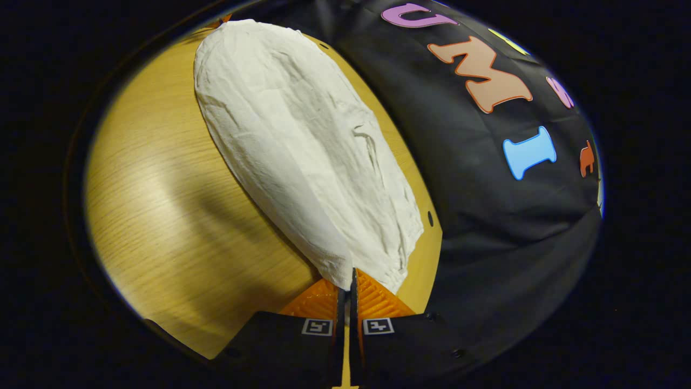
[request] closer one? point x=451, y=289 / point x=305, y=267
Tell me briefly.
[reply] Looking at point x=451, y=289 and point x=305, y=267, what sits nearer the lens is point x=305, y=267.
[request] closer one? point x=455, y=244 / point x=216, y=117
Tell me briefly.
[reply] Looking at point x=455, y=244 and point x=216, y=117, what sits nearer the lens is point x=216, y=117.
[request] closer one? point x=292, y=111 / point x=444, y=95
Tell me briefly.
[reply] Looking at point x=292, y=111 and point x=444, y=95, what sits nearer the lens is point x=292, y=111.
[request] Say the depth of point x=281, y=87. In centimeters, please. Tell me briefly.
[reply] From the viewpoint of this photo, point x=281, y=87 is 14.7 centimeters away.
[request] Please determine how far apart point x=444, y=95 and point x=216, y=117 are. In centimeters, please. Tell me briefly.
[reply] Going straight from point x=444, y=95 to point x=216, y=117 covers 67.9 centimeters.
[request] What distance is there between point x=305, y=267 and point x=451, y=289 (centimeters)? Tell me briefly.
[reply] Point x=451, y=289 lies at a distance from point x=305, y=267 of about 76.3 centimeters.
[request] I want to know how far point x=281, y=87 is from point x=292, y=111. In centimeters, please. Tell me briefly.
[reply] The straight-line distance between point x=281, y=87 and point x=292, y=111 is 4.2 centimeters.
